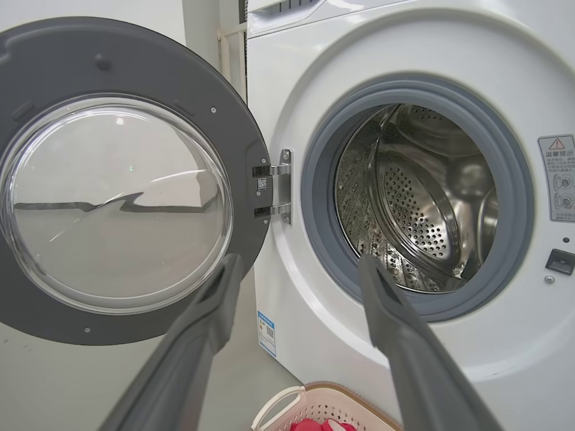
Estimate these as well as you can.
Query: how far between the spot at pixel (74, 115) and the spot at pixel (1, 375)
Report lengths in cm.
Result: They're about 73.6 cm apart.
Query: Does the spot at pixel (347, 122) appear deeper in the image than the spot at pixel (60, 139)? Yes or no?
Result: Yes
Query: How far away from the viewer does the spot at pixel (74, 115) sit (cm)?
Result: Looks like 34.6 cm.
